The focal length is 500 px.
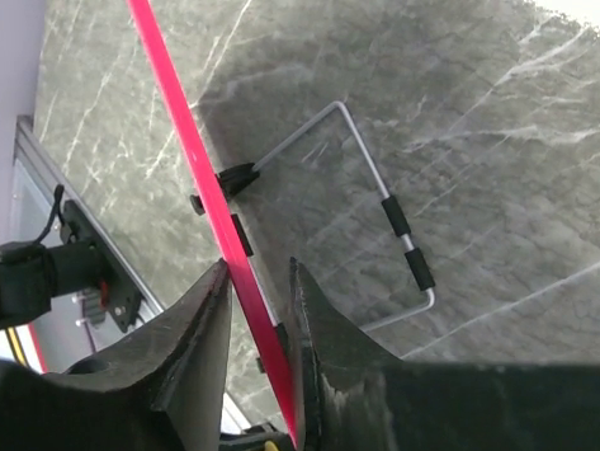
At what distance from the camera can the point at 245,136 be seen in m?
0.42

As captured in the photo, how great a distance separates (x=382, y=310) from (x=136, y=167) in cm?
33.0

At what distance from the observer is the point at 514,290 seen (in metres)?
0.29

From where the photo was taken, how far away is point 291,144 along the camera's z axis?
0.38 metres

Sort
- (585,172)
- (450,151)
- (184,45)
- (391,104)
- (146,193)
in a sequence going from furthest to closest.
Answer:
1. (146,193)
2. (184,45)
3. (391,104)
4. (450,151)
5. (585,172)

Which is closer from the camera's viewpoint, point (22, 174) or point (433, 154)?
point (433, 154)

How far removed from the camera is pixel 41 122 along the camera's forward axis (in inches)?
27.75

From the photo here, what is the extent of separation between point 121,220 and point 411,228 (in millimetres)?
387

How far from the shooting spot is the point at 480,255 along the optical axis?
0.978ft

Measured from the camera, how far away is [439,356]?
0.33 m

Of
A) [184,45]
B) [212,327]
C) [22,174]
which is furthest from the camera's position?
[22,174]

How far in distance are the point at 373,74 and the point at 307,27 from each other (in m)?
0.07

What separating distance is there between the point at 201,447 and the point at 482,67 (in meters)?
0.26

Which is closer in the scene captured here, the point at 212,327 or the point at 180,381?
the point at 180,381

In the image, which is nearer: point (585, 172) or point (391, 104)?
point (585, 172)

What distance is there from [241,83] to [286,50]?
5.6 cm

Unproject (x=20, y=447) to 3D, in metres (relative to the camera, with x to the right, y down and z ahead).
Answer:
(-0.019, 0.015, 0.034)

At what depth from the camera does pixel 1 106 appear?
0.72 meters

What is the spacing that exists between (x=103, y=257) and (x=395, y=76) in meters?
0.45

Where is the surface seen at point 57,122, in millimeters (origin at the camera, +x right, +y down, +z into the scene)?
(-334, -142, 666)

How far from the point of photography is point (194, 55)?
443mm

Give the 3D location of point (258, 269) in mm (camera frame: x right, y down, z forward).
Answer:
(-37, 38, 433)

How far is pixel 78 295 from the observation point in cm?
67.4
